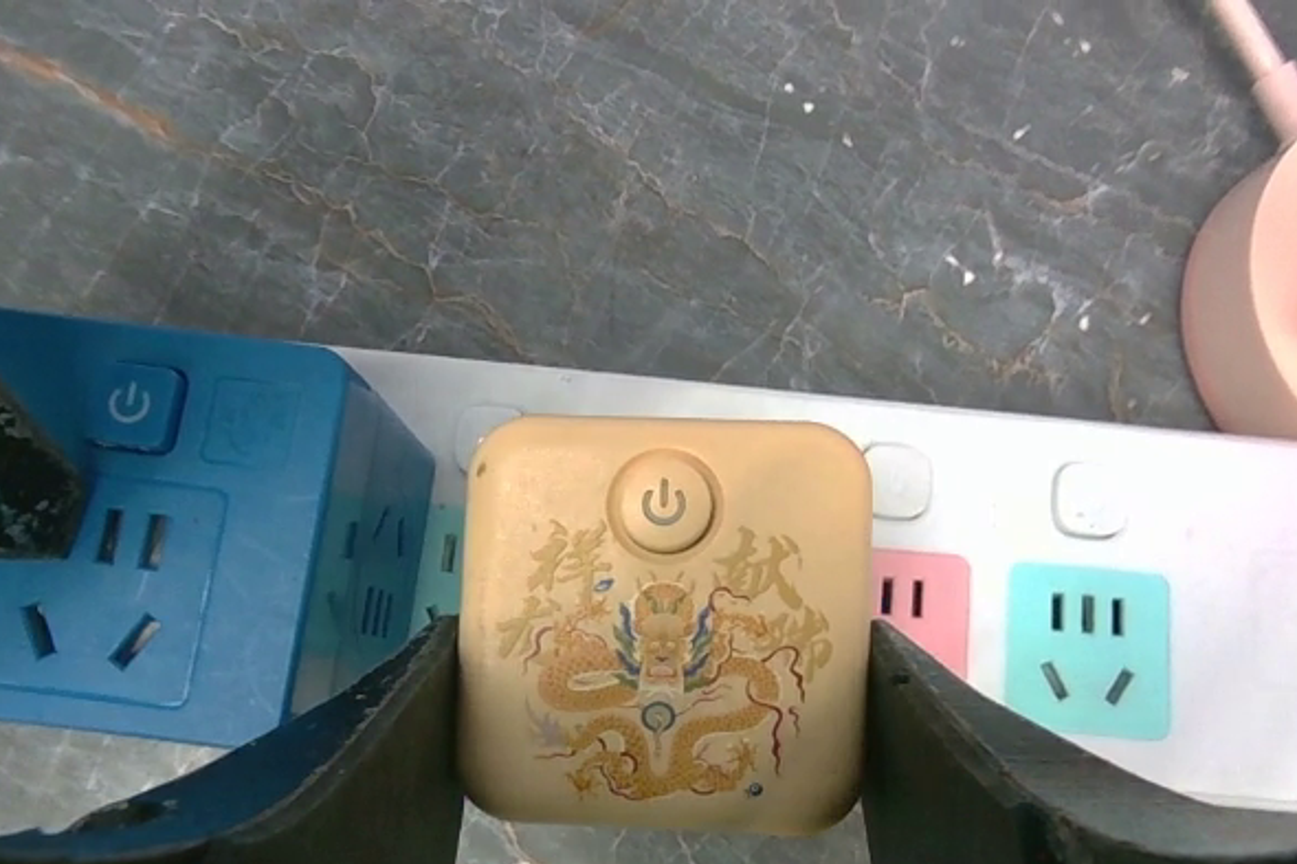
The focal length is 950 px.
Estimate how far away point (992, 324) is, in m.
0.238
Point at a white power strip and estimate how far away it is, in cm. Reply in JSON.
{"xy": [1179, 704], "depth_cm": 19.2}
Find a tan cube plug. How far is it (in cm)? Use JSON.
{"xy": [660, 552], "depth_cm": 12.8}
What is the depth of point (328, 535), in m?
0.137
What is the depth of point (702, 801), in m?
0.125
